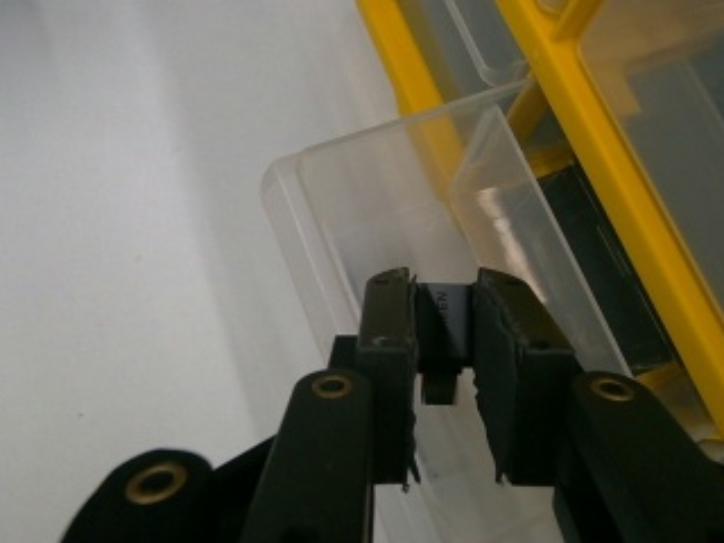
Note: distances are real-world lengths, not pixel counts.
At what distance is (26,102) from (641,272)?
11.50 inches

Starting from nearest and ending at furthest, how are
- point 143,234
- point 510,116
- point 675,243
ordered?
1. point 675,243
2. point 510,116
3. point 143,234

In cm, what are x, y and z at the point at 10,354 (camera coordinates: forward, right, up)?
(22.7, -15.6, -3.7)

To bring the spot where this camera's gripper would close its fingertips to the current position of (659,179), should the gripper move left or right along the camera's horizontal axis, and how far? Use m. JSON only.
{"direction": "right", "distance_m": 0.063}

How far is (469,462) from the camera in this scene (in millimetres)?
223

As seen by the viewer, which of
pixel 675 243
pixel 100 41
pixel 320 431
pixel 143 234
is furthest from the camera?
pixel 100 41

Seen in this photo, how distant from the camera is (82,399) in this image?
8.80 inches

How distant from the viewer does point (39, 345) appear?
229mm

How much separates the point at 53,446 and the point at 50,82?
7.12 inches

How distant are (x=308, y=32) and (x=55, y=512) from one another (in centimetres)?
26.4

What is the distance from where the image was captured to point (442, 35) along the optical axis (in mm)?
223

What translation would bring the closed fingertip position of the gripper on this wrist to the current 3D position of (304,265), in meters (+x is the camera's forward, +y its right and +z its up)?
(0.027, -0.032, 0.008)

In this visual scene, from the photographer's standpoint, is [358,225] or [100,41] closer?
[358,225]

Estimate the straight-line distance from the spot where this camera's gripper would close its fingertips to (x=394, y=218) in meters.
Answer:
0.144

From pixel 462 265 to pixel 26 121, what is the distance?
0.232m

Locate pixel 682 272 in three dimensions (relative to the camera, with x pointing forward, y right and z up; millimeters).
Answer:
(126, 86, 0)

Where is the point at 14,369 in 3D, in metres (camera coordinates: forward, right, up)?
(0.226, -0.153, -0.043)

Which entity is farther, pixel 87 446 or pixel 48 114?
pixel 48 114

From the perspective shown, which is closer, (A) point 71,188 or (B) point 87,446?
(B) point 87,446

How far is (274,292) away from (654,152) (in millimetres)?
171

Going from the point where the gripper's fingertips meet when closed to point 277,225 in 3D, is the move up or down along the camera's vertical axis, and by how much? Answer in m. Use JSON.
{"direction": "up", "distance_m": 0.020}

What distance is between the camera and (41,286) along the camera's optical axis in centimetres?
23.6

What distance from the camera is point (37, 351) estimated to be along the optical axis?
0.748 ft

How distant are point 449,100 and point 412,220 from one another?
6.1 cm

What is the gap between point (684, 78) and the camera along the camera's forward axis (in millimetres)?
111

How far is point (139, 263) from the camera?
240 millimetres

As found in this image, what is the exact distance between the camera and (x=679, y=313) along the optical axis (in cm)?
12.6
